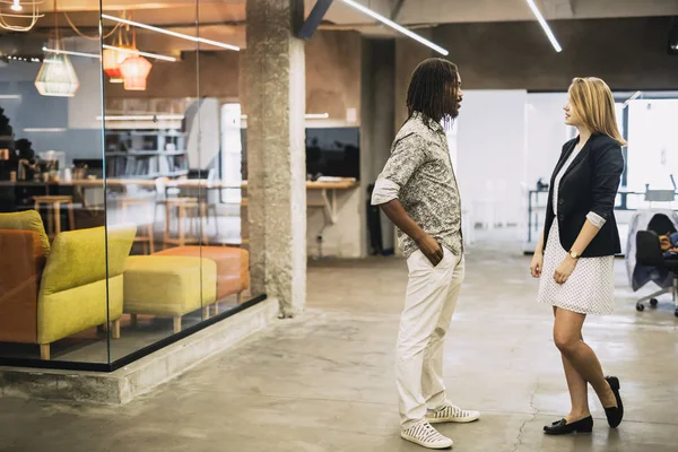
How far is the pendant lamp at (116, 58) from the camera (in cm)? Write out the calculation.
Endpoints: (128, 36), (109, 81)
True size ≈ 28.8 cm
Size in the image = √((128 − 109)² + (81 − 36)²) = 49 px
Focal length ≈ 880 px
Distance = focal length × true size / size in the image = 880 × 28.8 / 49 = 517.2 cm
